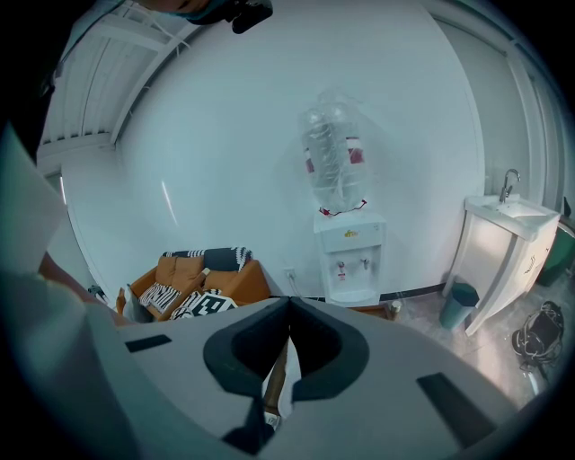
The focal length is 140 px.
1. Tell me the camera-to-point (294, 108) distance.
It's about 599 mm away.
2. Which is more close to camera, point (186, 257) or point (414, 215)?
Point (414, 215) is closer to the camera.
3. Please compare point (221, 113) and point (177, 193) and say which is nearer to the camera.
Point (221, 113), I think.
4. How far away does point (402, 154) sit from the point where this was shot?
Somewhere near 552 mm.
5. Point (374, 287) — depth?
About 599 mm from the camera.
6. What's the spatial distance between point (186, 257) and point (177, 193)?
Around 658 mm, point to point.
